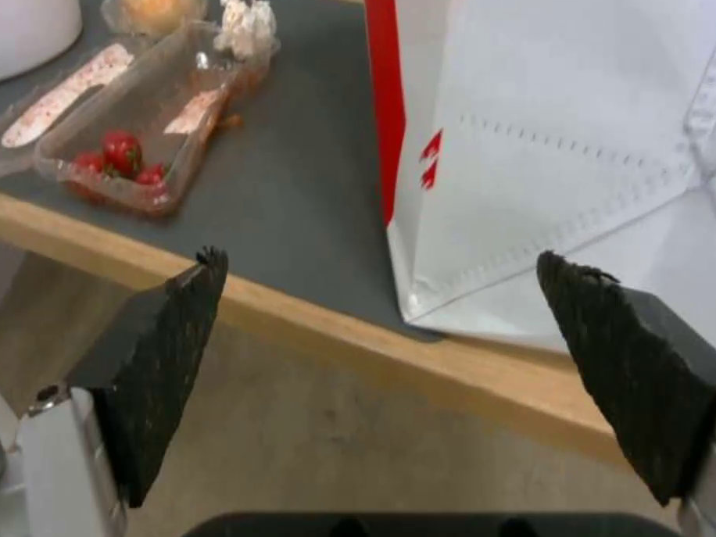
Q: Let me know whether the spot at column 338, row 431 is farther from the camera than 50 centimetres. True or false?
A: True.
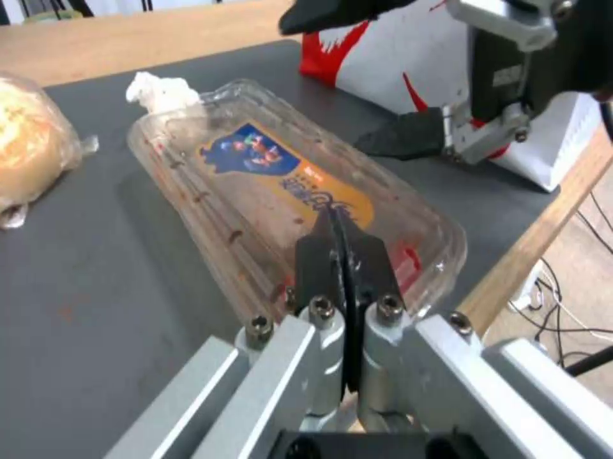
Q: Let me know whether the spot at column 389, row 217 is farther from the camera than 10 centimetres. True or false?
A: True.
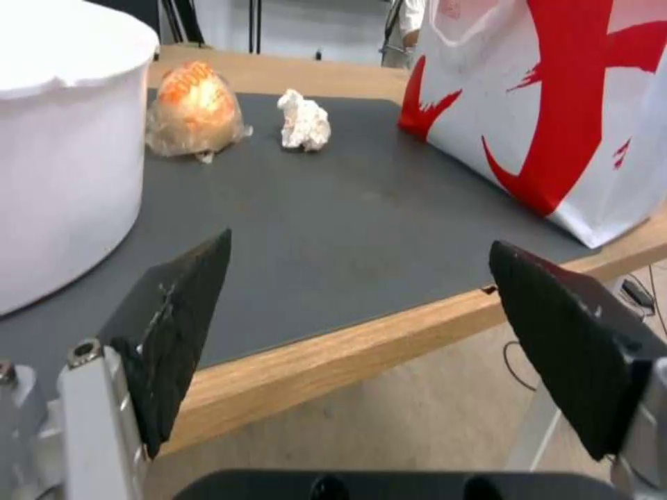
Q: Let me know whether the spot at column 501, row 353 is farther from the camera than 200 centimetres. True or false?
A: False.
